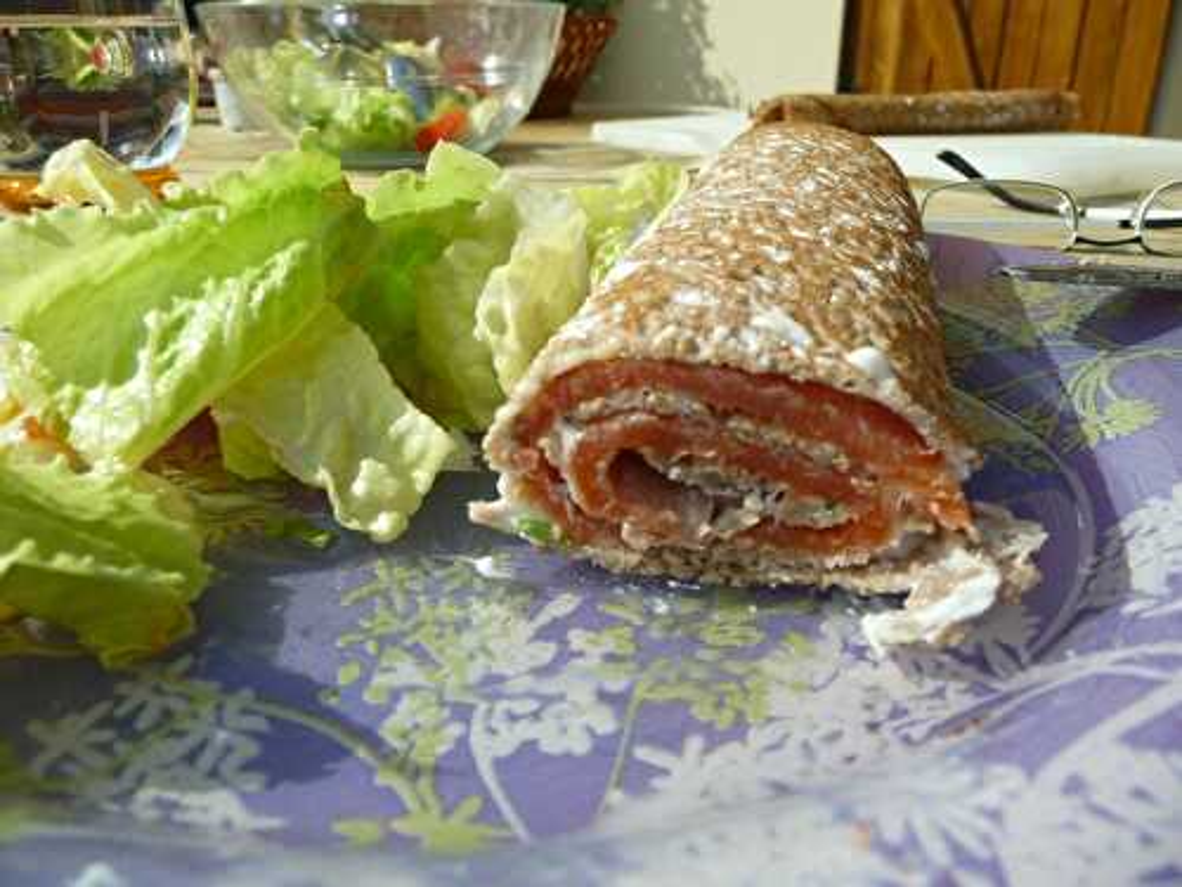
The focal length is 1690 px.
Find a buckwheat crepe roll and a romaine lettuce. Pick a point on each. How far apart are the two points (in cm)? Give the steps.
Buckwheat crepe roll: at (764, 403), depth ≈ 23.4 cm
Romaine lettuce: at (341, 424), depth ≈ 25.9 cm
Difference across the image ≈ 6.2 cm
Depth difference = 25.9 - 23.4 = 2.5 cm
Total distance = sqrt(difference across the image^2 + depth difference^2) = sqrt(6.2^2 + 2.5^2) = 6.7 cm
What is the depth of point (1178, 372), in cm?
28.2
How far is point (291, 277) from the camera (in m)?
0.254
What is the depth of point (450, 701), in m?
0.216
